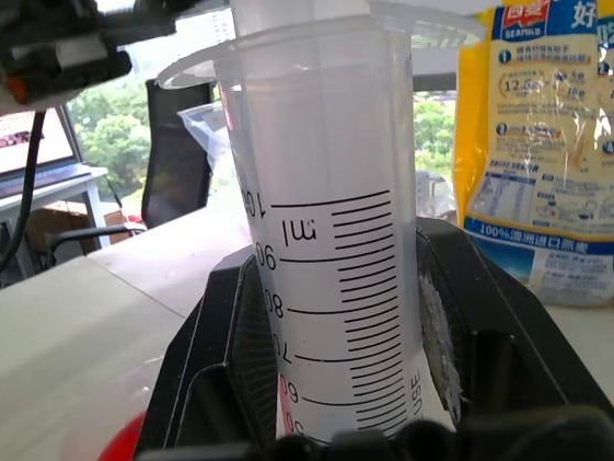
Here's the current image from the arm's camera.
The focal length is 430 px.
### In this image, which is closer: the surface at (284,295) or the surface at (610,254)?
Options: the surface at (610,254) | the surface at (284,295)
the surface at (284,295)

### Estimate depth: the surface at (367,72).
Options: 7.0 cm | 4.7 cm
7.0 cm

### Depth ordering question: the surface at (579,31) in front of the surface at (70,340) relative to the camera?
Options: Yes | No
Yes

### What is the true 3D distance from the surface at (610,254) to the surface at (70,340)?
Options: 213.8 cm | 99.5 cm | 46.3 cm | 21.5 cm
46.3 cm

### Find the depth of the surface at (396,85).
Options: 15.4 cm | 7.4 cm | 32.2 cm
7.4 cm

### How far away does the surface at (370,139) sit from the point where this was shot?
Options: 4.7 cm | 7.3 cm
7.3 cm

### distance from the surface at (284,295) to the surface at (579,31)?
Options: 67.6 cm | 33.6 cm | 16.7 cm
33.6 cm

